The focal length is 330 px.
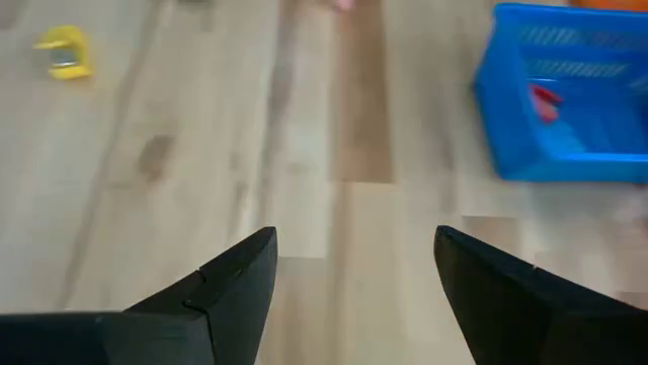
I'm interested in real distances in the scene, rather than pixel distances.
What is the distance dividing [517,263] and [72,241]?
0.21m

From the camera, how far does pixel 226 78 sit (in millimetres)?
233

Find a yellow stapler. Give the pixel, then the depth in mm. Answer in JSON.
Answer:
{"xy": [62, 53], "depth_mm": 208}

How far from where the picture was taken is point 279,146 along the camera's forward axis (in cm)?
21.7

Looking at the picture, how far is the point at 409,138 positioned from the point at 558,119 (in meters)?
0.12

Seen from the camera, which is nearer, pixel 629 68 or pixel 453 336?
pixel 453 336

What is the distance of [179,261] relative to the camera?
182 millimetres

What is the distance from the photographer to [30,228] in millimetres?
180

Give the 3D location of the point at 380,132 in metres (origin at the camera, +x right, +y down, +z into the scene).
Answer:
(0.035, -0.035, 0.229)

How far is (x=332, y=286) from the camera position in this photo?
0.18 meters

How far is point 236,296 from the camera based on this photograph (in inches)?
2.78

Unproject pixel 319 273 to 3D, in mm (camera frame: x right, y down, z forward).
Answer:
(-6, 52, 187)

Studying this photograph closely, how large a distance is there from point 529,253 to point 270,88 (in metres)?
0.20

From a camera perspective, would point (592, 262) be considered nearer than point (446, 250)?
No

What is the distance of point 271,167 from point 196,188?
1.85 inches

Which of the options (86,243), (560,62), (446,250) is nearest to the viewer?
(446,250)

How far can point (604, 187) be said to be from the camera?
0.23m

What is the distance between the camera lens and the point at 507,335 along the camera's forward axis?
0.07m
